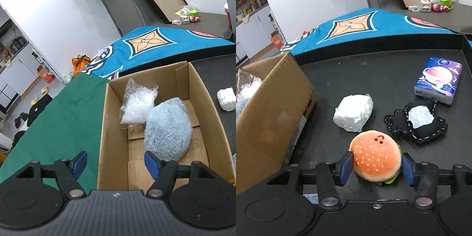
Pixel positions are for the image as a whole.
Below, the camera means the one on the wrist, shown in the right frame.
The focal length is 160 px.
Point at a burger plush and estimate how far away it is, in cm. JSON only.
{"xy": [376, 158], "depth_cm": 12.3}
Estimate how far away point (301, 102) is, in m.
0.20
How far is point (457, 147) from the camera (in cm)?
15.6
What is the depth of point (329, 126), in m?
0.21
